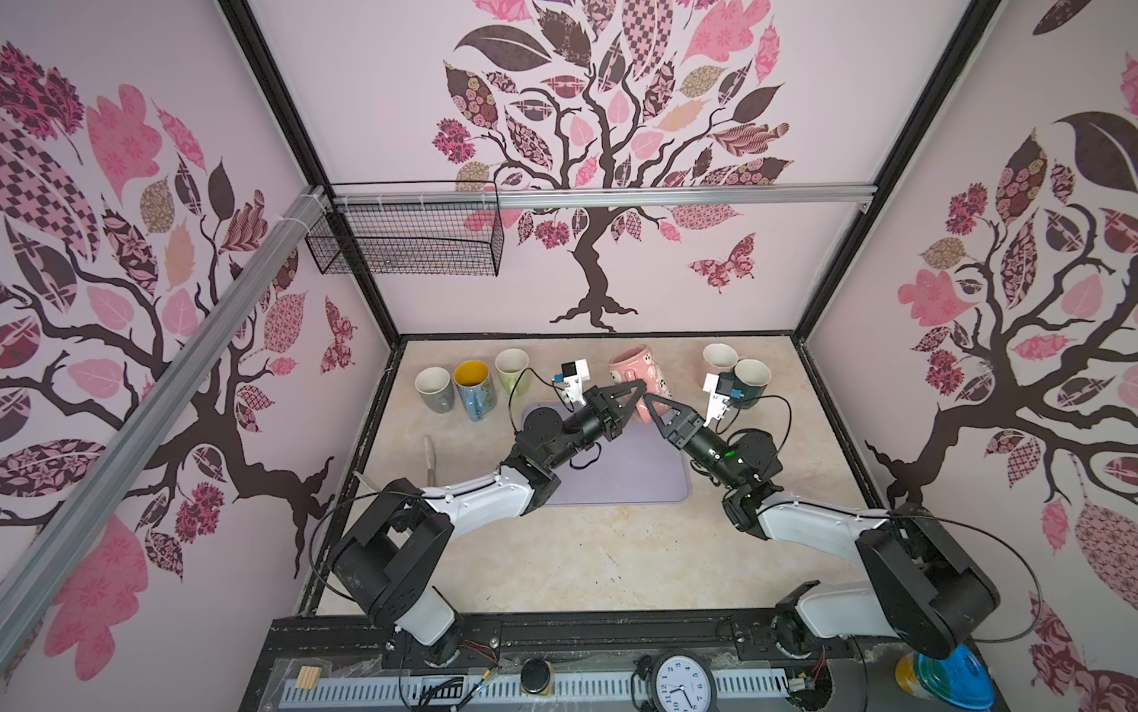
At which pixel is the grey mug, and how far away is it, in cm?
(434, 383), 102.8 cm
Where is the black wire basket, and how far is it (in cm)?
(419, 229), 96.9 cm
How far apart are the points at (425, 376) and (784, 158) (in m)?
0.931
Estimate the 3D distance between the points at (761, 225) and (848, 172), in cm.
19.6
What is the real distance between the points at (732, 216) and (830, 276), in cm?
31.5
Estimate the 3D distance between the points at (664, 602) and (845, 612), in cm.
33.1
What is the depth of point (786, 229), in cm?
104.6
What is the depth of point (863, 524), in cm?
49.6
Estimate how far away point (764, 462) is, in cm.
62.1
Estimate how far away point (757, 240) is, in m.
1.074
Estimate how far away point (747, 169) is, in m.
0.921
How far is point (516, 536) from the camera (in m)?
0.885
